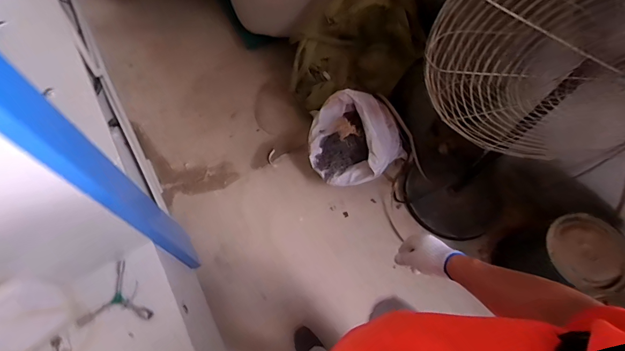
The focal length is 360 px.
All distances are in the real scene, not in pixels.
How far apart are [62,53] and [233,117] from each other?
0.83 meters

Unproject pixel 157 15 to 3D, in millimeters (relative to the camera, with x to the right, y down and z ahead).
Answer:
(-965, -1000, 2218)

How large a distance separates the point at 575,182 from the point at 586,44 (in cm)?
80.0

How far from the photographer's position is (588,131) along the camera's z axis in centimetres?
92.6

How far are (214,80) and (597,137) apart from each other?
178.0cm

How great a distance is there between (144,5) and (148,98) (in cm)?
69.9

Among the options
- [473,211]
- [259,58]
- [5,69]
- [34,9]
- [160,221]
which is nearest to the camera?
[5,69]

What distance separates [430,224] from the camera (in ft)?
5.35

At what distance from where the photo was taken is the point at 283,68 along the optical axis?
1.96m

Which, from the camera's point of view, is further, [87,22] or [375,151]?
[87,22]

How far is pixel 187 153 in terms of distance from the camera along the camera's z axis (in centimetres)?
181.2

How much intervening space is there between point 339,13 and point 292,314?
1361 millimetres

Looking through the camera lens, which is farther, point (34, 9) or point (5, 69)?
point (34, 9)

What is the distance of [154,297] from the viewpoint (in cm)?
93.1

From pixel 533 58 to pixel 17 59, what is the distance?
1.51m

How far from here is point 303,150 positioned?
1.78m

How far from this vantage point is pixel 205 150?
182.0 centimetres

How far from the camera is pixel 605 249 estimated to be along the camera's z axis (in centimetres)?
120.5

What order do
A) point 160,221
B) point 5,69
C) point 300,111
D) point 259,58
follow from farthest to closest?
point 259,58, point 300,111, point 160,221, point 5,69

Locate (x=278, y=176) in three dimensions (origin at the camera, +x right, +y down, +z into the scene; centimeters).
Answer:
(-16.4, 0.4, 173.7)

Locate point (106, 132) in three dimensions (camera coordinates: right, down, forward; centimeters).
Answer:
(-69.1, -14.3, 118.5)

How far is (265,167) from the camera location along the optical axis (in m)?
1.75

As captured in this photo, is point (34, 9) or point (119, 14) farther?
point (119, 14)
